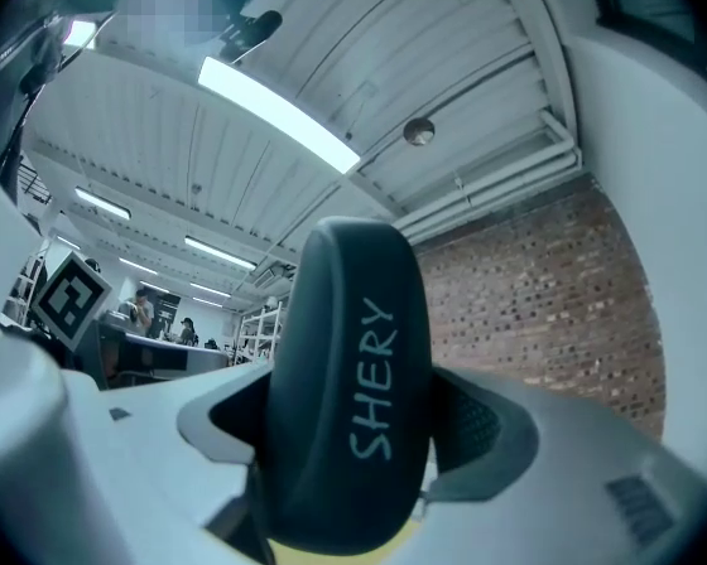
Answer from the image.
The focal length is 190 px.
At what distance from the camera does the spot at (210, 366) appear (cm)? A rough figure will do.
The depth is 16cm.
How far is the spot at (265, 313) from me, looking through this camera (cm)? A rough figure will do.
Around 336cm.
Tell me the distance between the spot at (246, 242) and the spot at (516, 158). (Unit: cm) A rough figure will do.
Approximately 340cm.
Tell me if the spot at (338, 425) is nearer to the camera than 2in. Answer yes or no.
No.
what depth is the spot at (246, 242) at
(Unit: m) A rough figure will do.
It's 2.55m away.
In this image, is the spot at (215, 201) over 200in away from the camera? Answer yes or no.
No.
